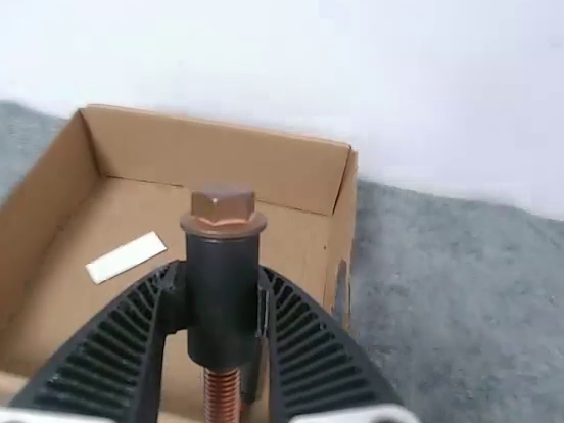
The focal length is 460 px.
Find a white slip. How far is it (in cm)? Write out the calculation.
Pixel: (126, 255)
Edges: (88, 275), (161, 239)
Span in pixels = sqrt((161 - 88)**2 + (275 - 239)**2) = 81 px
Actual span ~ 5.2 cm
Distance from the camera = focal length * actual span / span in pixels = 460 * 5.2 / 81 = 29.5 cm
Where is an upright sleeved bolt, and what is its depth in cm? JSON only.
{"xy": [222, 249], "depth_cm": 10.8}
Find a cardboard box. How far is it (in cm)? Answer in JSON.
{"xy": [218, 152], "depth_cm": 31.5}
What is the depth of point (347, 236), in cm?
26.2
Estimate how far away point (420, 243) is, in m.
0.335
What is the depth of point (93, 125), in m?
0.321
